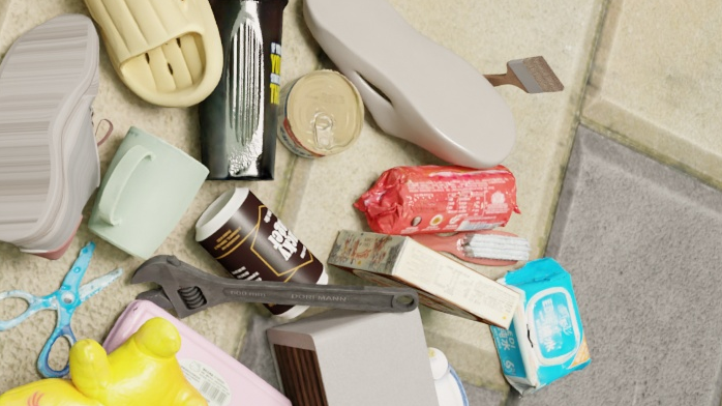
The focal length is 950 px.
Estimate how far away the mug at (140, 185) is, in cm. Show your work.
Opposite edges: (172, 145), (114, 246)
True size across the line of sight ≈ 10.6 cm
Size in pixels = √((172 - 114)² + (246 - 145)²) = 116 px
Depth = focal length · true size / size in pixels = 950 · 10.6 / 116 = 86.8 cm
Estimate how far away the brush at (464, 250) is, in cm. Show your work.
Opposite edges: (413, 239), (528, 240)
True size across the line of sight ≈ 12.6 cm
Size in pixels = √((528 - 413)² + (240 - 239)²) = 115 px
Depth = focal length · true size / size in pixels = 950 · 12.6 / 115 = 104.1 cm
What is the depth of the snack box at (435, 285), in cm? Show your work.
Opposite edges: (335, 238), (514, 314)
True size across the line of sight ≈ 19.7 cm
Size in pixels = √((514 - 335)² + (314 - 238)²) = 194 px
Depth = focal length · true size / size in pixels = 950 · 19.7 / 194 = 96.5 cm
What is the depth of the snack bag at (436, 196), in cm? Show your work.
Opposite edges: (354, 203), (516, 195)
True size across the line of sight ≈ 17.3 cm
Size in pixels = √((516 - 354)² + (203 - 195)²) = 162 px
Depth = focal length · true size / size in pixels = 950 · 17.3 / 162 = 101.5 cm
